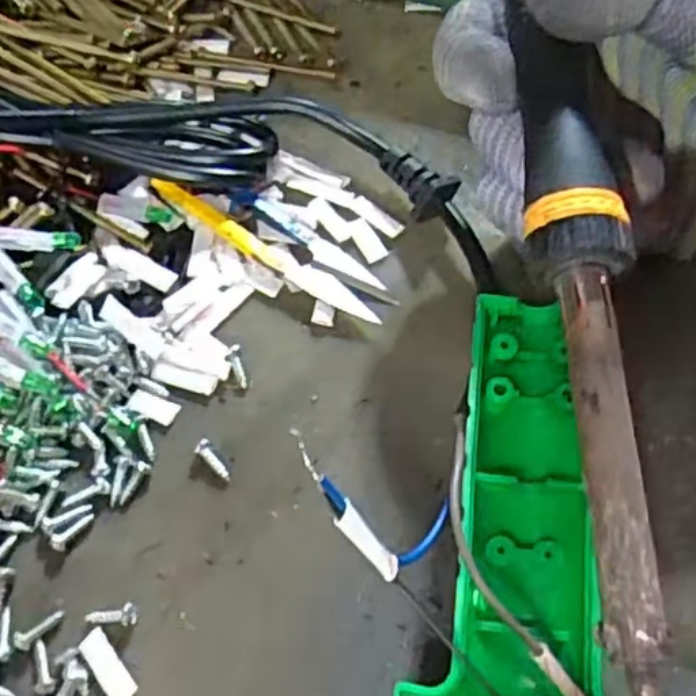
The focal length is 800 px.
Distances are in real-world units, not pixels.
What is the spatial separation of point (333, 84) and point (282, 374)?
4.92 inches

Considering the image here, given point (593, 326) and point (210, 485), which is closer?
point (593, 326)

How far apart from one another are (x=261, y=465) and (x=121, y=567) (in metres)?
0.049

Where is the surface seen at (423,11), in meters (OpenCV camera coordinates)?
(0.031, -0.139, 0.321)

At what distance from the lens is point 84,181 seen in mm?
277

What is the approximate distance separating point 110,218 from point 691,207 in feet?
0.618

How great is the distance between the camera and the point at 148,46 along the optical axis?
300 mm

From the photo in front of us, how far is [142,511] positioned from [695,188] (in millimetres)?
187

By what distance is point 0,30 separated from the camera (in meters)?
0.294

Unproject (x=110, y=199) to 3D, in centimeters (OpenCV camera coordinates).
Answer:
(-8.2, -5.2, 27.0)

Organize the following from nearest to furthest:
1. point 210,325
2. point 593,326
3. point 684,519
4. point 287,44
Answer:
point 593,326
point 684,519
point 210,325
point 287,44

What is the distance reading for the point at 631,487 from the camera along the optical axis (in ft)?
0.558

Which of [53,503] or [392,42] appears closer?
[53,503]

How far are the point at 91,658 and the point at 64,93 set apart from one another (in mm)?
197

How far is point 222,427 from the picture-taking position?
0.814 ft

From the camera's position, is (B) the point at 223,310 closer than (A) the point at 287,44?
Yes

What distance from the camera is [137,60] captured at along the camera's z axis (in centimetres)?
29.6

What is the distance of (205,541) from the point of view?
23.2 cm

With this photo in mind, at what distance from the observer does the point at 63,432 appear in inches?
9.53

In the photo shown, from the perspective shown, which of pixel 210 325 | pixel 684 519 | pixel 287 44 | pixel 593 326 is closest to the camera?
pixel 593 326

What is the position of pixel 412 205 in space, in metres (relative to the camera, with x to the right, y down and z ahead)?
(0.022, -0.049, 0.271)

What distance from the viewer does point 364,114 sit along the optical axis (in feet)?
0.997

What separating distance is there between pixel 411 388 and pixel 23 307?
0.124 metres
